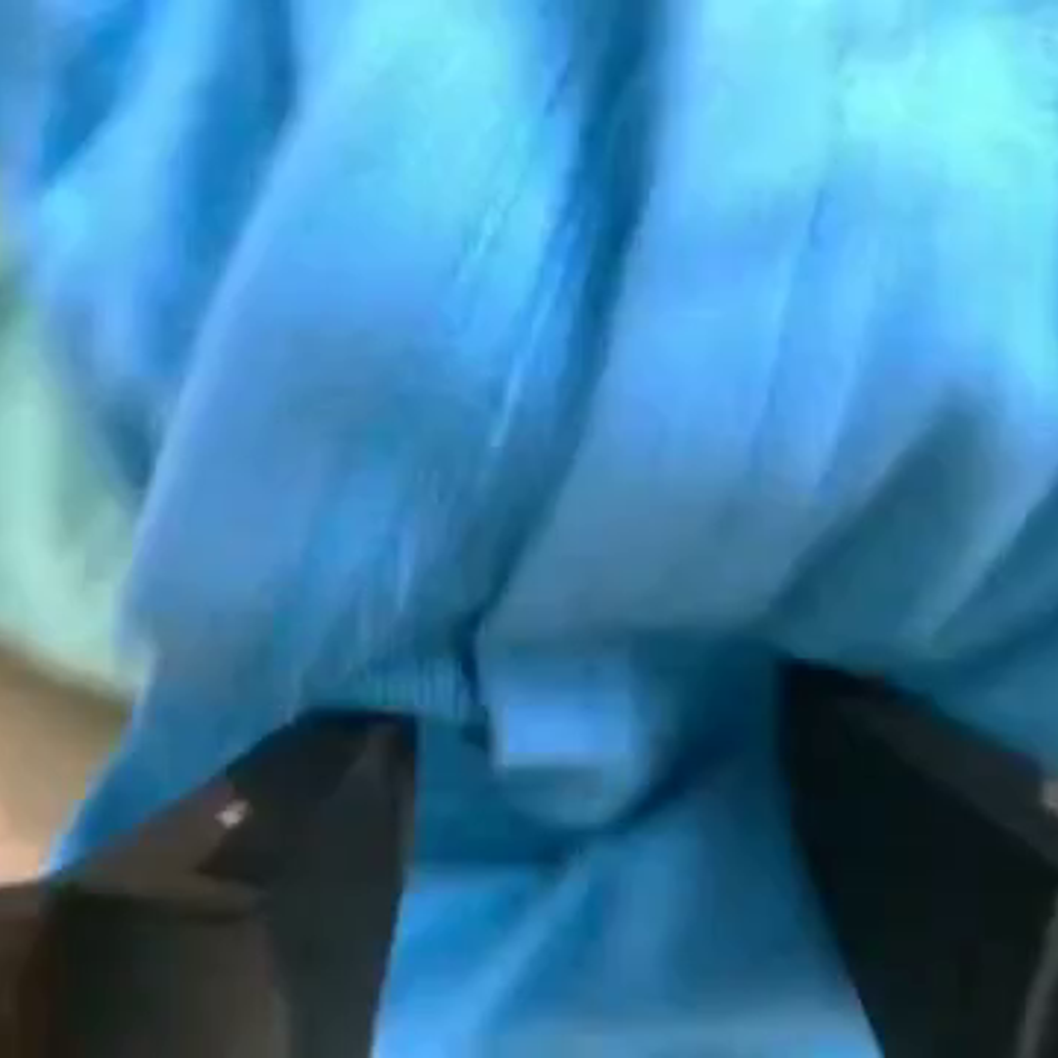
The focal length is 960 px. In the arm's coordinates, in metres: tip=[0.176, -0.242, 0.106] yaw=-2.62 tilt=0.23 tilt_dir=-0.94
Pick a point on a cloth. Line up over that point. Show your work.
Cloth: at (568, 721)
Where the gripper would land: (619, 696)
Offset right in the picture ≈ -0.006 m
Offset up in the picture ≈ 0.005 m (measured in the arm's xy plane; from this camera angle, the point appears below the landing spot)
Picture right, in the arm's axes = (cos(yaw), sin(yaw)) = (cos(-2.62), sin(-2.62)) = (-0.867, -0.498)
Picture up, in the arm's axes = (-sin(yaw), cos(yaw)) = (0.498, -0.867)
Move = offset right × picture right + offset up × picture up = -0.006 × (-0.867, -0.498) + 0.005 × (0.498, -0.867) = (0.008, -0.001) m
Target = tip + move = (0.176, -0.242) + (0.008, -0.001) = (0.184, -0.243) m
Distance to move = √(0.008² + (-0.001)²) = 0.008 m
Lined up already (within 0.02 m)? 0.008 < 0.02, so yes
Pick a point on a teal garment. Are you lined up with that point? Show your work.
Teal garment: at (745, 386)
Where the gripper would land: (619, 696)
Offset right in the picture ≈ 0.007 m
Offset up in the picture ≈ 0.034 m
Picture right, in the arm's axes = (cos(yaw), sin(yaw)) = (cos(-2.62), sin(-2.62)) = (-0.867, -0.498)
Picture up, in the arm's axes = (-sin(yaw), cos(yaw)) = (0.498, -0.867)
Move = offset right × picture right + offset up × picture up = 0.007 × (-0.867, -0.498) + 0.034 × (0.498, -0.867) = (0.011, -0.033) m
Target = tip + move = (0.176, -0.242) + (0.011, -0.033) = (0.187, -0.275) m
Distance to move = √(0.011² + (-0.033)²) = 0.035 m
Lined up (within 0.02 m)? 0.035 ≥ 0.02, so no
